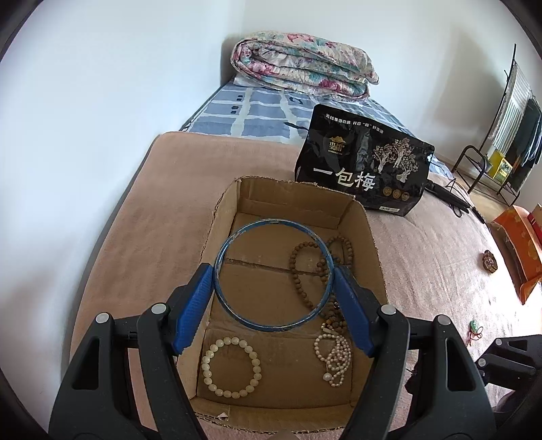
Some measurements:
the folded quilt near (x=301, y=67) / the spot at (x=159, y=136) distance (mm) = 777
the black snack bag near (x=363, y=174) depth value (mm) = 311
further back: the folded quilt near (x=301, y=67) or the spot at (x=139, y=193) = folded quilt near (x=301, y=67)
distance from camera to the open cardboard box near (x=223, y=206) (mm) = 228
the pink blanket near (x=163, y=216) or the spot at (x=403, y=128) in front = pink blanket near (x=163, y=216)
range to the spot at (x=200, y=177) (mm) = 336
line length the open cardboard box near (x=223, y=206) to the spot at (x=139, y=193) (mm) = 172
